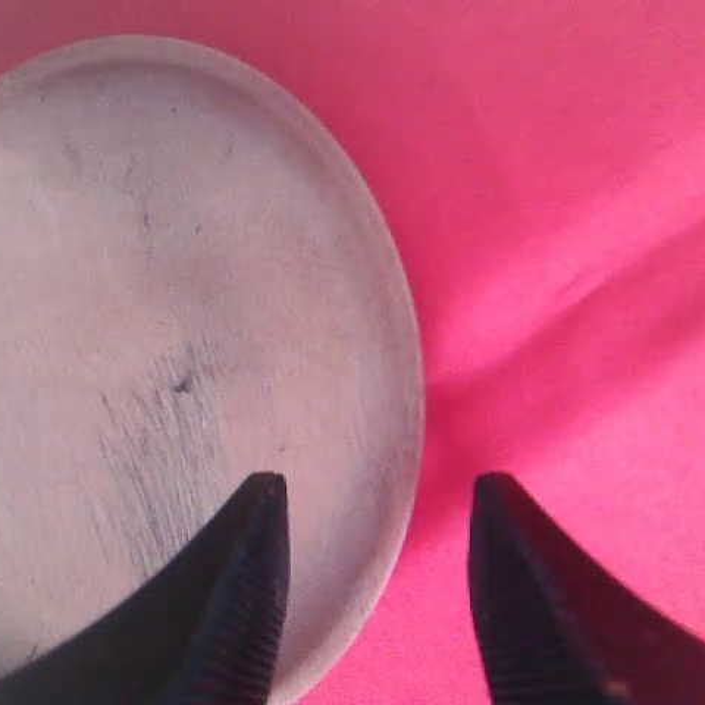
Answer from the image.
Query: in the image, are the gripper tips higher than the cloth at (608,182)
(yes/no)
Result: No.
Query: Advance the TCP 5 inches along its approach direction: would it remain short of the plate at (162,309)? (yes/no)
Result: No
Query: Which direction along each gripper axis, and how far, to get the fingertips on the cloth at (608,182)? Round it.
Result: That's 2 inches to the right, 2 inches up and 1 inch forward.
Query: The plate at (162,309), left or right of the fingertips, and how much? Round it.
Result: Around 2 inches to the left.
